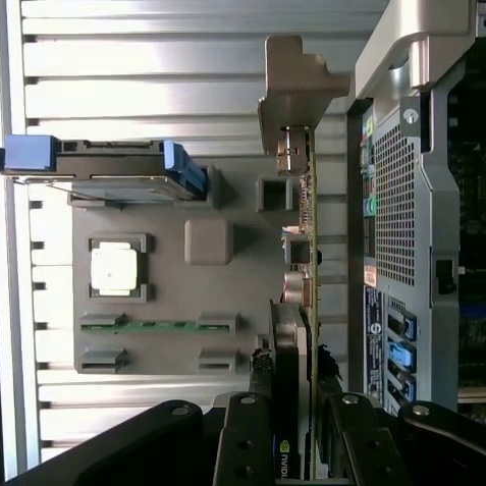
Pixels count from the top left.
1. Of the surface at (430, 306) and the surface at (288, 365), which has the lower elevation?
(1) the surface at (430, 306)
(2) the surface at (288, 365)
1
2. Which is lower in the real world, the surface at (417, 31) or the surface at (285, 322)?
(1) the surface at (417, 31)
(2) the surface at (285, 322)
1
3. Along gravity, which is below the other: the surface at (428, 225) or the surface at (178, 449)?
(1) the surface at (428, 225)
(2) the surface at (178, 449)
1
